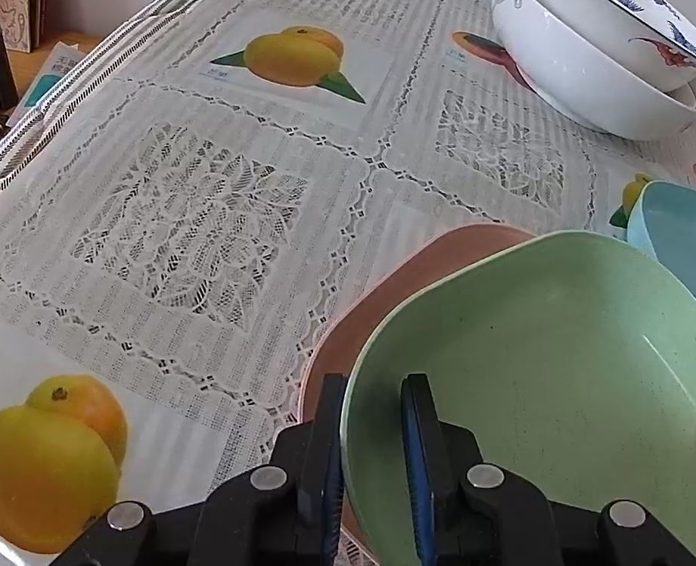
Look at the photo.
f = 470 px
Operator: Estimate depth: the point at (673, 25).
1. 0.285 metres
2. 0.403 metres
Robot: 1. 0.285 metres
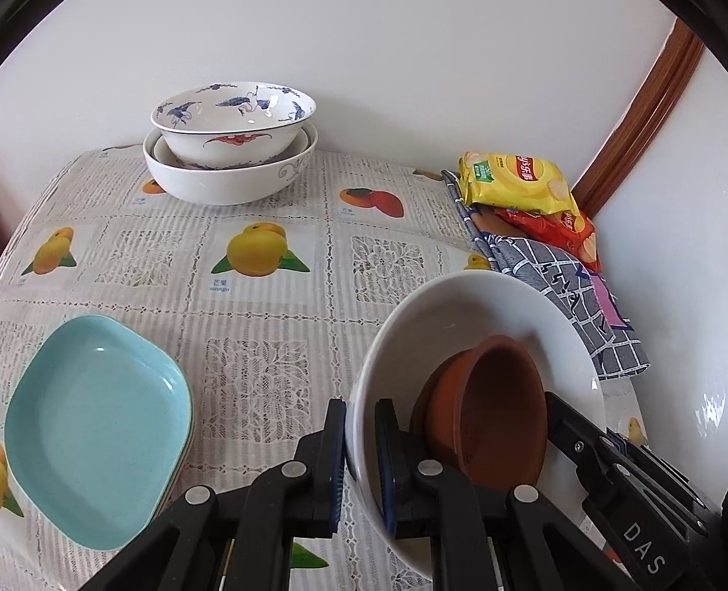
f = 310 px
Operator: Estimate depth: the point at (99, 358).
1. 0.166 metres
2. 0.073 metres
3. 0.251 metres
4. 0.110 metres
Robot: 1. 0.166 metres
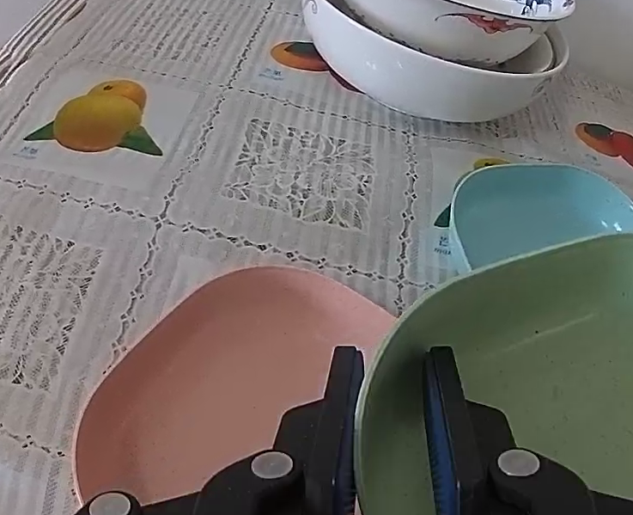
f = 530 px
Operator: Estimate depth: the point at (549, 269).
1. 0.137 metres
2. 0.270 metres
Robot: 1. 0.137 metres
